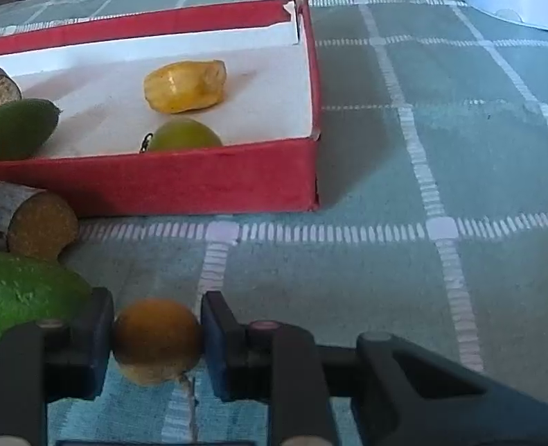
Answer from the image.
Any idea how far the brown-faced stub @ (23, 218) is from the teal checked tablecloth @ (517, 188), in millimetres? 213
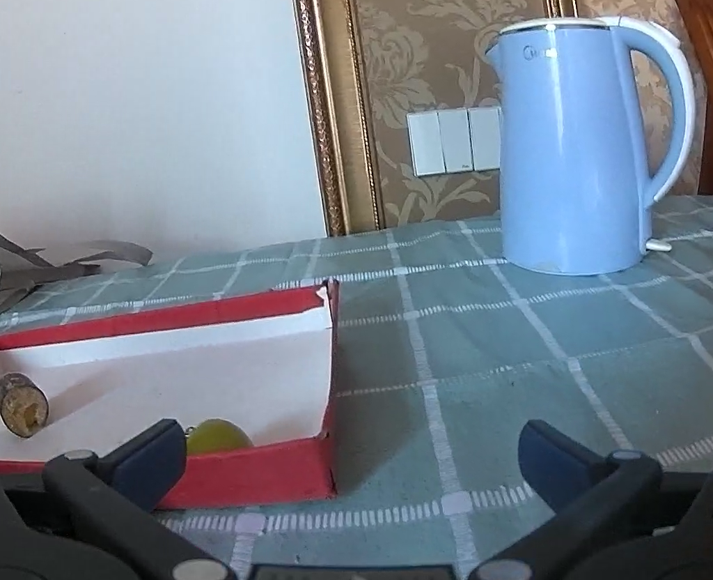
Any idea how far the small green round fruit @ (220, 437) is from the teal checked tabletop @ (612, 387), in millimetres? 213
